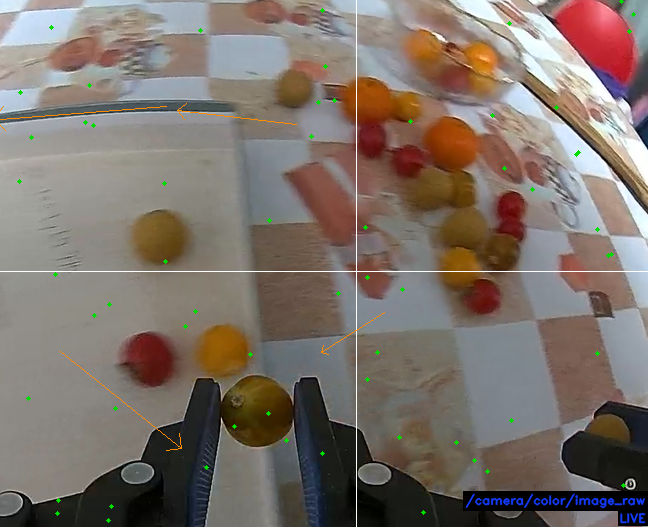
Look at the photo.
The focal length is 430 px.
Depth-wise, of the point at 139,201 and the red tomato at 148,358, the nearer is the red tomato at 148,358.
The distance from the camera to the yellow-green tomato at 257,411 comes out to 11.3 centimetres.
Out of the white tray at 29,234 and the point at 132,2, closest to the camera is the white tray at 29,234.
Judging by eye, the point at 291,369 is 19.5 centimetres from the camera.
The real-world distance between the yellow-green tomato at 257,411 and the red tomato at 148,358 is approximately 6.9 centimetres.
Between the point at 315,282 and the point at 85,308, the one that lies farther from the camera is the point at 315,282.
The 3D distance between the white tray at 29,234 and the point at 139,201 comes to 6.3 centimetres.
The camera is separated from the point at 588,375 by 23.6 centimetres.
